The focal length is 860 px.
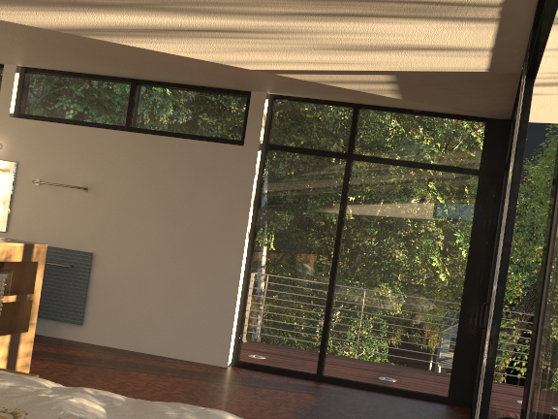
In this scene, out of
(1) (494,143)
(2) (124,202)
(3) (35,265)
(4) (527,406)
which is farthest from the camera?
(2) (124,202)

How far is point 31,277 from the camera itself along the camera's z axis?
546 centimetres

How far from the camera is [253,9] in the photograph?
4.07m

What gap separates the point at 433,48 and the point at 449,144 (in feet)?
8.76

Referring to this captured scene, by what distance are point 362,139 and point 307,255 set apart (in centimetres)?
114

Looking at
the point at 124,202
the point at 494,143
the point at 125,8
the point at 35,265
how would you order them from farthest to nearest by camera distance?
the point at 124,202 > the point at 494,143 > the point at 35,265 > the point at 125,8

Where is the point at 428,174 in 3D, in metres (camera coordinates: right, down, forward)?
(1.31, -0.31, 7.42)

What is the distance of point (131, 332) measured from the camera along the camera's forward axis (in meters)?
7.85

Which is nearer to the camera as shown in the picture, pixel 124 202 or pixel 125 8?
pixel 125 8

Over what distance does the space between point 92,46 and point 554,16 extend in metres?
2.61

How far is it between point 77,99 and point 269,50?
380cm

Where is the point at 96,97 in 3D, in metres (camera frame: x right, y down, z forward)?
(-1.71, -1.05, 8.15)

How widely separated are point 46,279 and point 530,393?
7133 mm

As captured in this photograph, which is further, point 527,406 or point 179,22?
point 179,22

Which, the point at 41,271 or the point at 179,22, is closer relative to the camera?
the point at 179,22

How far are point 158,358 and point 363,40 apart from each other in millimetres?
4033

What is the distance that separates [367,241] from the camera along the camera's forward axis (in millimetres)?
7509

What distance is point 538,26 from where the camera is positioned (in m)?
4.32

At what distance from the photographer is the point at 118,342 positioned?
788 centimetres

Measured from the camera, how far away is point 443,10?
13.4 ft

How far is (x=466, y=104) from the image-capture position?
6.57 metres

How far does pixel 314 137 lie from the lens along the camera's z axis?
767cm

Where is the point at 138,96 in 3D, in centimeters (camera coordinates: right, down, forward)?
(-131, -105, 806)
